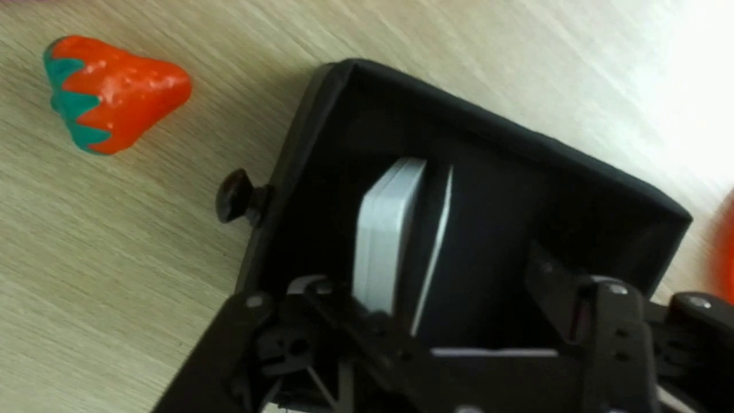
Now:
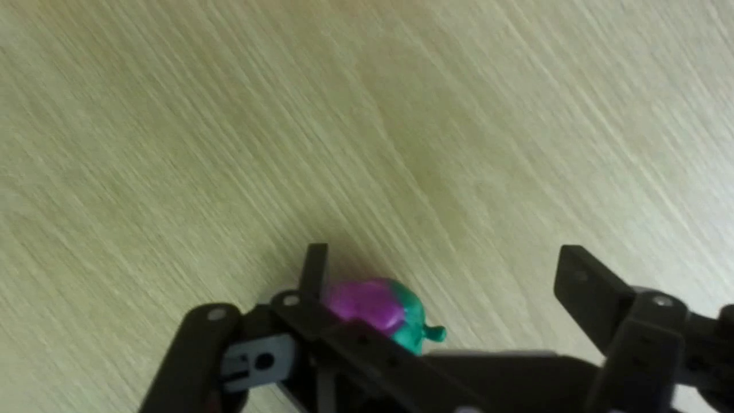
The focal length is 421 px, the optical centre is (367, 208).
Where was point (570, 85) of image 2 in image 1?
out of view
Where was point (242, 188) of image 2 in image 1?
out of view
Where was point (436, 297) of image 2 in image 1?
out of view
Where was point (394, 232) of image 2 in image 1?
out of view
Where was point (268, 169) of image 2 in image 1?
out of view
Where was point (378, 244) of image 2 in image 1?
out of view
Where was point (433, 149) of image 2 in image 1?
out of view
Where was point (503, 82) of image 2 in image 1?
out of view
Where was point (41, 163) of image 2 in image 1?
out of view
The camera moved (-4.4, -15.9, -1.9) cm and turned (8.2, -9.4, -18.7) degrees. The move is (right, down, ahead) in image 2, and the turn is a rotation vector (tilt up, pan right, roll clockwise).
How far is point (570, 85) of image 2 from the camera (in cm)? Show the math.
Same point in image 1: out of view, so can't triangulate
Depth by eye ≈ 18.8 cm
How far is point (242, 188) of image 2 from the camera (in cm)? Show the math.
Same point in image 1: out of view, so can't triangulate
Depth by eye ≈ 20.9 cm
